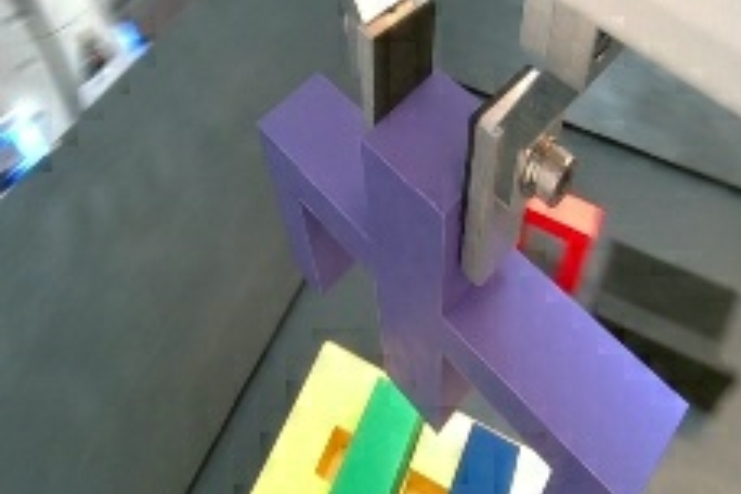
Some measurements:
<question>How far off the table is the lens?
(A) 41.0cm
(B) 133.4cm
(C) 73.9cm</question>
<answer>(A) 41.0cm</answer>
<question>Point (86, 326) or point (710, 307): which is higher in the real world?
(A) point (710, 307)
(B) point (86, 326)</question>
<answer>(B) point (86, 326)</answer>
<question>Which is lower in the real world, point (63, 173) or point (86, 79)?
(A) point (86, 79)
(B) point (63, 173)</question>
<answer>(A) point (86, 79)</answer>
